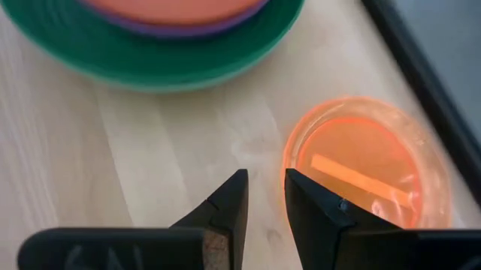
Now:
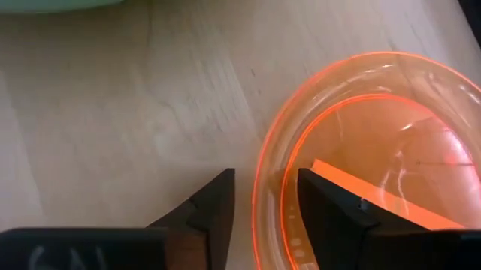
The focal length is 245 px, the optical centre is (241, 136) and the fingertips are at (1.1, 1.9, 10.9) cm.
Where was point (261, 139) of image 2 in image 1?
[284, 145]
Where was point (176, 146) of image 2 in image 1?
[242, 149]
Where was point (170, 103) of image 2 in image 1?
[237, 127]
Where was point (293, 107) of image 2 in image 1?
[301, 126]
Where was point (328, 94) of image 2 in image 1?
[320, 118]
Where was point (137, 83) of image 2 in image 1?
[220, 119]
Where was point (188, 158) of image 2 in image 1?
[248, 155]
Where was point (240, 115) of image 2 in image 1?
[273, 131]
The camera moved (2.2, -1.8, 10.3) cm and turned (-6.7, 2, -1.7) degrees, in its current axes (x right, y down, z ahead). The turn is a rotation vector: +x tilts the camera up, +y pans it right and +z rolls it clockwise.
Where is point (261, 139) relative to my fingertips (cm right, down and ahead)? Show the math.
Same point in image 1: (284, 145)
Lens distortion: small
Corrected for the turn = (284, 145) rotated by (6.7, -2, 1.7) degrees = (275, 117)
Shift in y = 117 - 139 = -22 px
Pixels from centre = 117 - 136 = -19 px
Depth = (focal length * move down - pixels from centre * move ahead) / shift = (245 * (-1.8) - (-19) * 10.3) / (-22) = (-441 - (-195.7)) / (-22) = -245.3 / (-22) = 11.2 cm
Right of the camera = (x - centre x) * depth / focal length = (261 - 241) * 11.2 / 245 = 0.9 cm
Down from the camera = (y - centre y) * depth / focal length = (139 - 136) * 11.2 / 245 = 0.1 cm
Offset = (right, down, depth) - fingertips = (0.9, 0.1, 11.2) - (1.1, 1.9, 10.9) = (-0.2, -1.8, 0.3) cm
Between the fingers? maybe
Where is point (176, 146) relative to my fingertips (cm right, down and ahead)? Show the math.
Same point in image 1: (242, 149)
Lens distortion: small
Corrected for the turn = (242, 149) rotated by (6.7, -2, 1.7) degrees = (233, 120)
Shift in x = 233 - 176 = 57 px
Pixels from centre = 233 - 241 = -8 px
Depth = (focal length * move right - pixels from centre * move ahead) / shift = (245 * 2.2 - (-8) * 10.3) / 57 = (539 - (-82.4)) / 57 = 621.4 / 57 = 10.9 cm
Right of the camera = (x - centre x) * depth / focal length = (176 - 241) * 10.9 / 245 = -2.9 cm
Down from the camera = (y - centre y) * depth / focal length = (146 - 136) * 10.9 / 245 = 0.4 cm
Offset = (right, down, depth) - fingertips = (-2.9, 0.4, 10.9) - (1.1, 1.9, 10.9) = (-4.0, -1.5, 0.0) cm
Between the fingers? maybe
